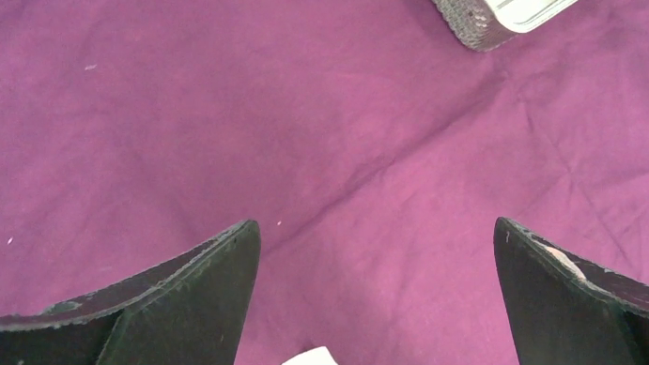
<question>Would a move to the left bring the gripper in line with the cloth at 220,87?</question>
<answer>yes</answer>
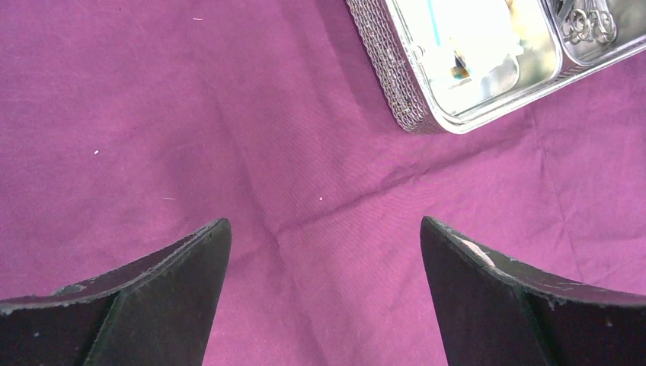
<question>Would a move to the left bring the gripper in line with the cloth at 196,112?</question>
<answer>yes</answer>
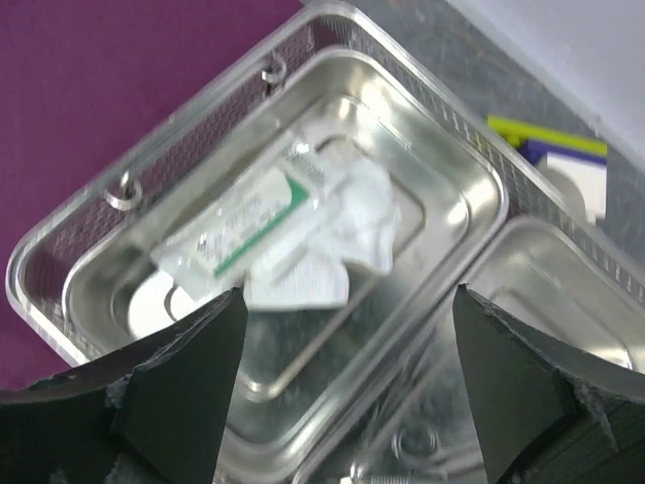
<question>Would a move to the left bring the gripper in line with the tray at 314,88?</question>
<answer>yes</answer>
